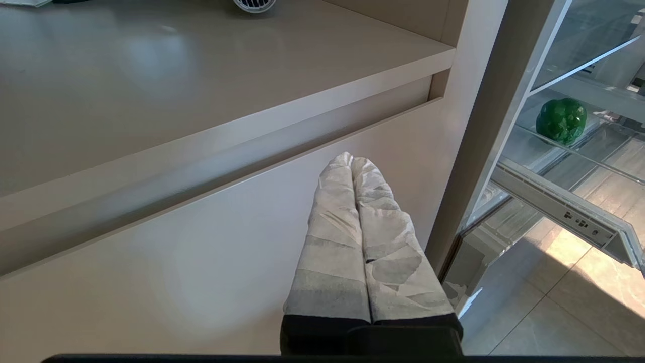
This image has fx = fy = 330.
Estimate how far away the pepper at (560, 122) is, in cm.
58.1
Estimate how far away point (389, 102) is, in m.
0.298
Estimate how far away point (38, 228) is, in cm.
18.7
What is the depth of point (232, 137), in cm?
22.2
